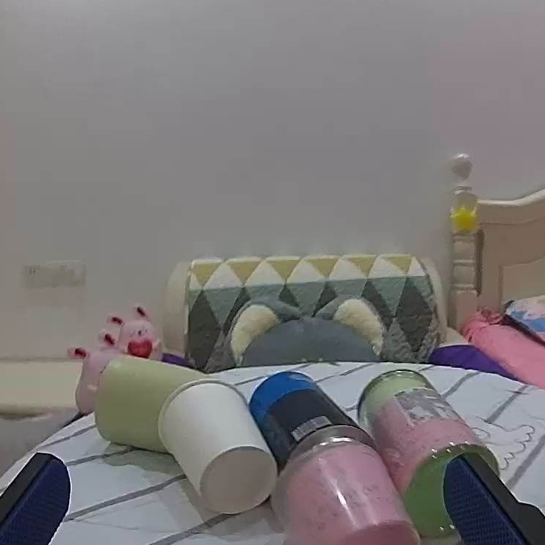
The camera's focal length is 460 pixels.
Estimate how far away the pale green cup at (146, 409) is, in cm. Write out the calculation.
True span ≈ 7.4 cm
Edge pixels: (138, 448), (156, 361)
Span in the image = √((156 − 138)² + (448 − 361)²) = 89 px
Distance = focal length × true span / span in the image = 460 × 7.4 / 89 = 38.2 cm
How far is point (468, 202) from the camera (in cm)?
117.2
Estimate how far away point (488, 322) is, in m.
1.22
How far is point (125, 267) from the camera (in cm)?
135.5
